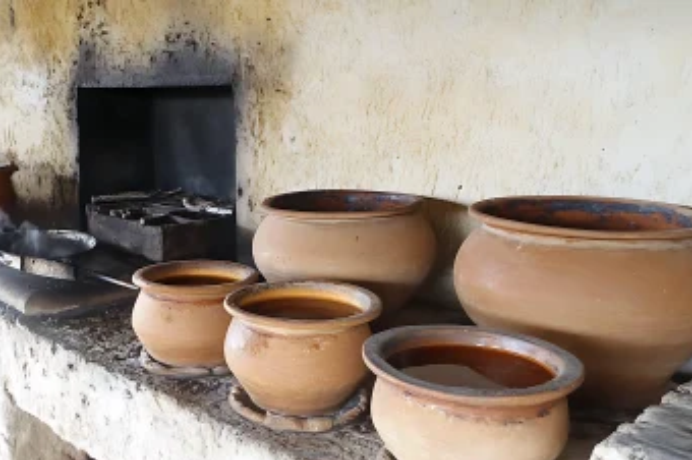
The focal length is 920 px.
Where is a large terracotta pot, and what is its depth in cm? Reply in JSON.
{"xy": [599, 285], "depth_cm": 146.5}
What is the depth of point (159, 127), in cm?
317.0
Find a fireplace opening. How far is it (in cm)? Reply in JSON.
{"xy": [159, 169], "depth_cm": 322.2}
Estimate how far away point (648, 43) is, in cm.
163.9
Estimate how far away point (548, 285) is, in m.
1.501
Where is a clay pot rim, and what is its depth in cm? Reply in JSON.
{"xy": [597, 235], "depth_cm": 147.3}
